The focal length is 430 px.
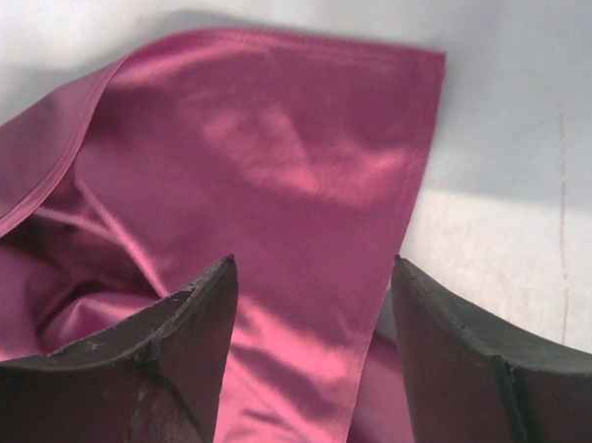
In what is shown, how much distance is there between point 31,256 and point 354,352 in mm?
198

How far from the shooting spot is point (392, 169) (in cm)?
17.6

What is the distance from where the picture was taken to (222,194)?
0.684 feet

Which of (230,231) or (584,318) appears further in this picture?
(230,231)

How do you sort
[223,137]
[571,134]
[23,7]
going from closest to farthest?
[571,134]
[223,137]
[23,7]

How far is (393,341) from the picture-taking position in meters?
0.196

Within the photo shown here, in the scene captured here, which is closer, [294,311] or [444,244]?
[444,244]

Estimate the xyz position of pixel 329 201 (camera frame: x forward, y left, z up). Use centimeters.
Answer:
(19.1, -1.5, 0.9)

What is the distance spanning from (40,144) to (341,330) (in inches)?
7.12

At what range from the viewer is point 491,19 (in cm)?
14.7

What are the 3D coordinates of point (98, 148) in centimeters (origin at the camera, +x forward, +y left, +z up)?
(21.7, 9.9, 3.7)

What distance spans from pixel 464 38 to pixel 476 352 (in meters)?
0.124

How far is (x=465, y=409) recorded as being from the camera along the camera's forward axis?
0.076 metres

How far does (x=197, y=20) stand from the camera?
0.194 m

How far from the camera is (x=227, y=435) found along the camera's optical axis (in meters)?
0.241

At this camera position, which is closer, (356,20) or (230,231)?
(356,20)

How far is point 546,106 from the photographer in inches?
5.81

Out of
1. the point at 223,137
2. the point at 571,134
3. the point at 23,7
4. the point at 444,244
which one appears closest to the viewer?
the point at 571,134

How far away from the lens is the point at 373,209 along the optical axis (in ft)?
0.605

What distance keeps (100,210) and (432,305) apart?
0.179m

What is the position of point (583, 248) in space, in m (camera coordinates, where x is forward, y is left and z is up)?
(0.156, -0.110, -0.010)

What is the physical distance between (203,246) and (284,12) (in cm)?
11.4

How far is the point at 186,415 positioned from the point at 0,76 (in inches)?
9.99
